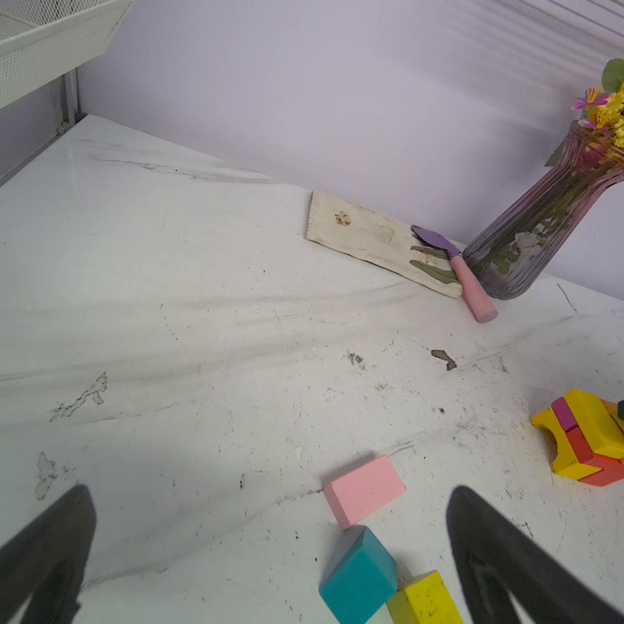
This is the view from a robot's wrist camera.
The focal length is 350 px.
Is the yellow block located at (x=420, y=603) inside 17 inches of the manipulator's finger tips? Reply YES or NO.

YES

Is the pink block located at (x=372, y=486) inside 3.6 inches of the manipulator's finger tips? Reply YES or NO.

NO

Is the yellow brick located at (x=600, y=430) inside 9 inches of the manipulator's finger tips? Reply YES or NO.

NO

